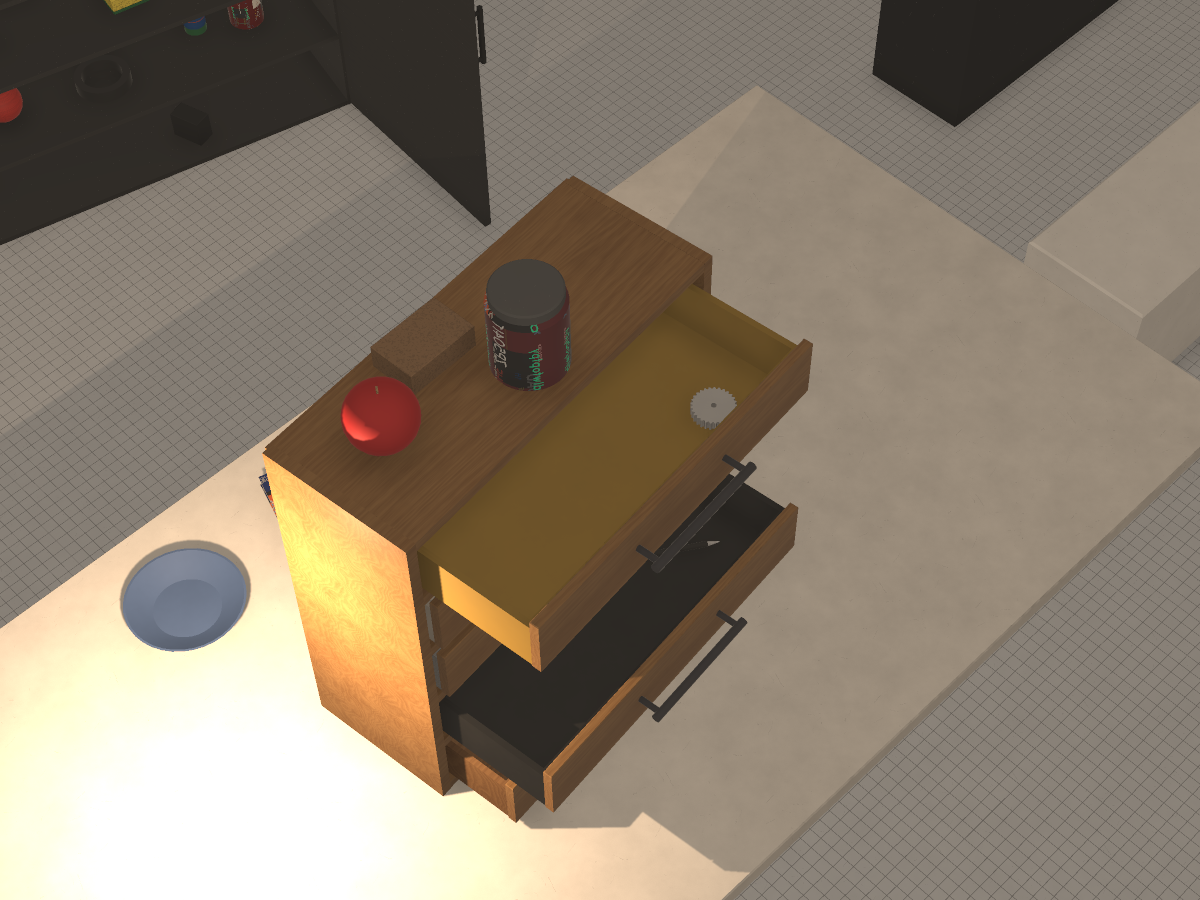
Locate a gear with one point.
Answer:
(711, 407)

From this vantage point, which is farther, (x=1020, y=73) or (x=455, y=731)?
(x=1020, y=73)

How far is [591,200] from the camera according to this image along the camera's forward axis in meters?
2.355

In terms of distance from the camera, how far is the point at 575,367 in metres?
2.208

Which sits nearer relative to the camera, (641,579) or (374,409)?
(374,409)

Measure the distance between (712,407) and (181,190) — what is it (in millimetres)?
1970

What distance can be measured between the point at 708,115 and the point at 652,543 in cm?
205.6

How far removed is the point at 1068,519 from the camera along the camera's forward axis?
2.714 meters

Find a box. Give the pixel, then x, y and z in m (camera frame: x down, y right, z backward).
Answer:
[423,345], at (-0.110, -0.186, -2.186)

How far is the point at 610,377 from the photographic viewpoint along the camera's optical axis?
2325 millimetres

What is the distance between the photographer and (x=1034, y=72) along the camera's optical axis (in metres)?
4.134

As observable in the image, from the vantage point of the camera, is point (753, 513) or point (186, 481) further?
point (186, 481)

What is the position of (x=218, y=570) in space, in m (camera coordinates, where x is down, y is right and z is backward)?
(0.155, -0.490, -2.663)

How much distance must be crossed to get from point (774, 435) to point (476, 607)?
0.808 m

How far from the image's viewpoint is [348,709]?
250.0cm

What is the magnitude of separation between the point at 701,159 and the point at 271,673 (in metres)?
1.055

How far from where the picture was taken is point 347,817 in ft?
8.090

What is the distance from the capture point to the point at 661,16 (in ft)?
13.929

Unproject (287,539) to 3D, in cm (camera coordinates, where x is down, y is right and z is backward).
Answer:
(9.8, -34.1, -225.9)
